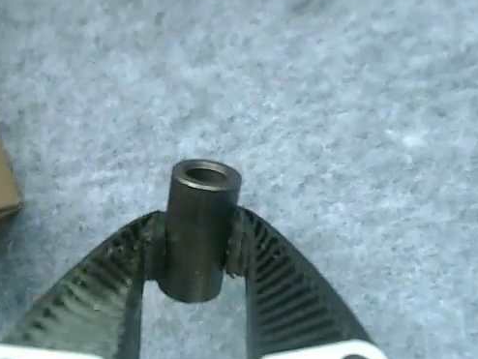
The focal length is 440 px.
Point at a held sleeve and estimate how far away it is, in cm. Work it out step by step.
Location: (196, 241)
Edge pixels: (181, 301), (211, 160)
Size in the image = sqrt((211 - 181)^2 + (301 - 160)^2) = 144 px
Real size: about 3.8 cm
Distance = focal length * real size / size in the image = 440 * 3.8 / 144 = 11.6 cm
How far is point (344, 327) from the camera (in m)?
0.082
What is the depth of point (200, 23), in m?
0.154
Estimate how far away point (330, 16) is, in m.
0.147
